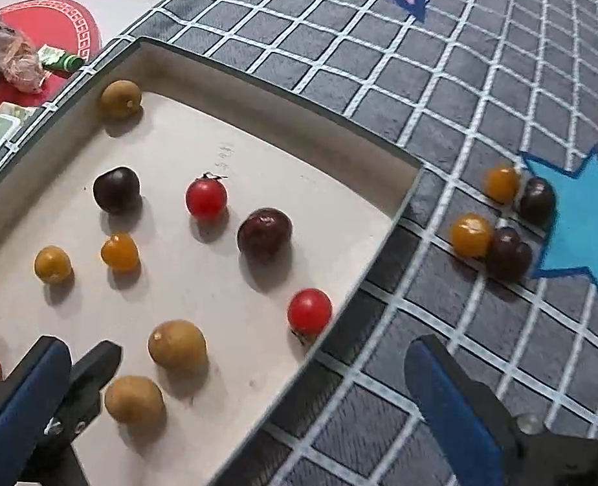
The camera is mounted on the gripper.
[request] How far is point 53,89 from where the picture was taken?
[reply] 52.4 centimeters
[request] Can you estimate how far point 182,334 is from point 204,175?
[reply] 9.9 centimeters
[request] What's the camera depth reading for point 405,470?
[reply] 16.9 centimeters
[request] Tell me by how much point 554,152 is farther from the camera than point 343,407.
[reply] 5.9 centimeters
[request] What's the camera depth reading for point 204,175?
[reply] 22.7 centimeters
[request] Point 209,451 — depth?
[reply] 17.0 centimeters
[request] Estimate the distance from the camera to point 182,334.
[reply] 17.0 centimeters
